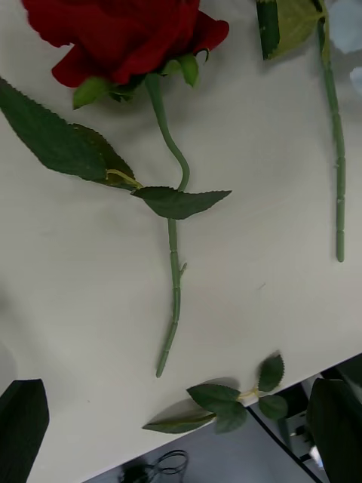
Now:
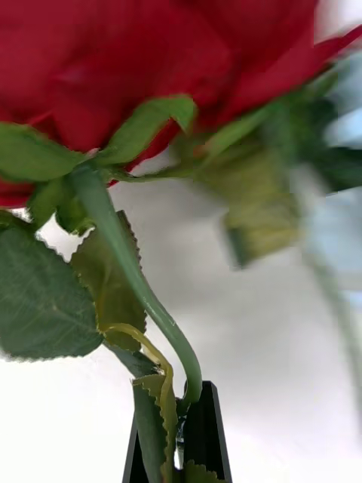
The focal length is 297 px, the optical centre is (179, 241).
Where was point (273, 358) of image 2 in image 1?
[280, 169]
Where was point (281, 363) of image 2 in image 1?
[285, 174]
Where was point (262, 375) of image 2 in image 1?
[269, 185]
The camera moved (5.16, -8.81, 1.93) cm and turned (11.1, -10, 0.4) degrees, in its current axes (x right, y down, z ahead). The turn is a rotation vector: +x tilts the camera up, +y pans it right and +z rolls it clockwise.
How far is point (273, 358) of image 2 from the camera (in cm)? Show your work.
In image 1: (280, 169)
Lens distortion: small
Without the rotation = (280, 169) rotated by (-11.1, 10, -0.4) degrees = (338, 224)
Shift in y = 224 − 358 = -134 px
Pixels from centre = 224 − 241 = -17 px
Depth = (focal length × move down − pixels from centre × move ahead) / shift = (297 × (-8.81) − (-17) × 1.93) / (-134) = (-2616.57 − (-32.81)) / (-134) = -2583.76 / (-134) = 19.3 cm
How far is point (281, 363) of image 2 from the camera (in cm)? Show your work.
In image 1: (285, 174)
Lens distortion: small
Without the rotation = (285, 174) rotated by (-11.1, 10, -0.4) degrees = (344, 229)
Shift in y = 229 − 363 = -134 px
Pixels from centre = 229 − 241 = -12 px
Depth = (focal length × move down − pixels from centre × move ahead) / shift = (297 × (-8.81) − (-12) × 1.93) / (-134) = (-2616.57 − (-23.16)) / (-134) = -2593.41 / (-134) = 19.4 cm
